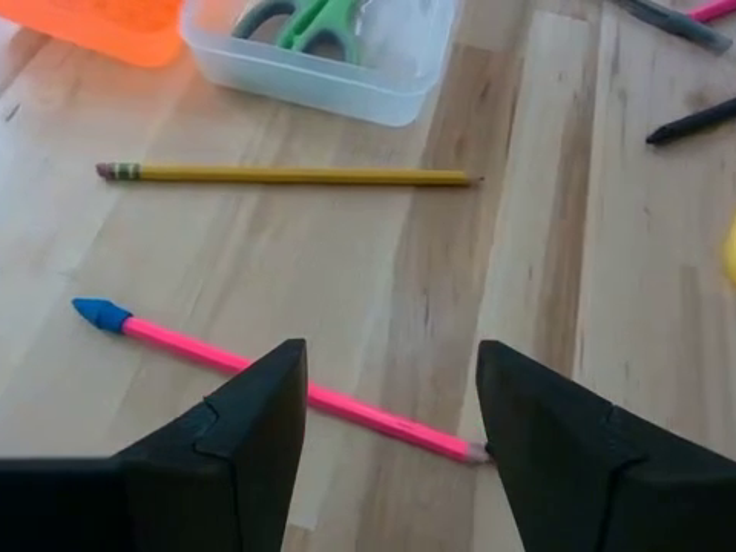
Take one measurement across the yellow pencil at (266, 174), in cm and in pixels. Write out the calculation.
Real size ~ 18.3 cm
Endpoints: (97, 171), (469, 179)
Apparent size = sqrt((469 - 97)**2 + (179 - 171)**2) = 372 px
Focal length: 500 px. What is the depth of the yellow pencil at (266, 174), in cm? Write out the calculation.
Distance = focal length * real size / apparent size = 500 * 18.3 / 372 = 24.6 cm
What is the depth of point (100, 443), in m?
0.188
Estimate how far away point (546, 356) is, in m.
0.215
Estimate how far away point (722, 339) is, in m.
0.224
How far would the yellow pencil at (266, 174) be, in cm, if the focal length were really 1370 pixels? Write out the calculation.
Distance = focal length * real size / apparent size = 1370 * 18.3 / 372 = 67.4 cm
